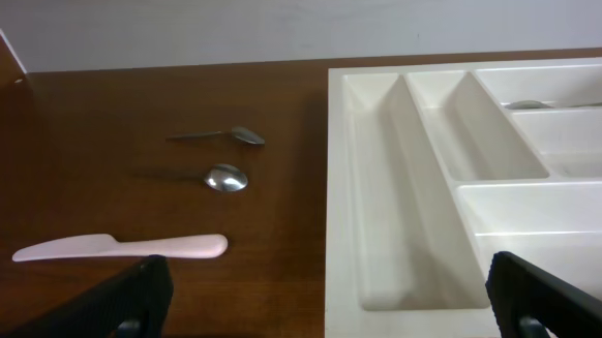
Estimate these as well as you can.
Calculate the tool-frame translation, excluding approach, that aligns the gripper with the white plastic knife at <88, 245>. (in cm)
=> left by 20.4 cm; down by 12.1 cm
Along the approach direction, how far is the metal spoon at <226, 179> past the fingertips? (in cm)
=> approximately 21.1 cm
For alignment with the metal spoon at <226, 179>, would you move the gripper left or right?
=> left
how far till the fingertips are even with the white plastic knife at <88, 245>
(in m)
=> approximately 0.145 m
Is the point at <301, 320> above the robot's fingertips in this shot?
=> no
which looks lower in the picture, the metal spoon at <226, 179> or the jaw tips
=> the jaw tips
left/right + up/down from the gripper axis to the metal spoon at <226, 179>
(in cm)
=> left by 10.3 cm; down by 9.5 cm
